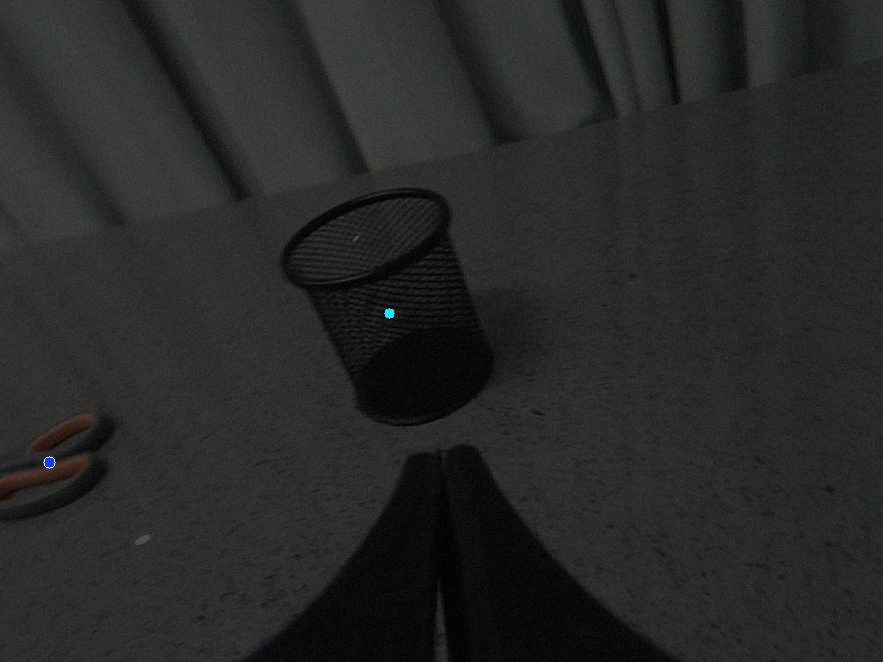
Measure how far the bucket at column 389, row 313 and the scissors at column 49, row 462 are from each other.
24.6 centimeters

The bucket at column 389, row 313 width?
7.5 centimeters

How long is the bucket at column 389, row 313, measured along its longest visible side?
12.8 centimeters

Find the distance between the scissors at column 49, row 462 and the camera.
40.9 centimeters

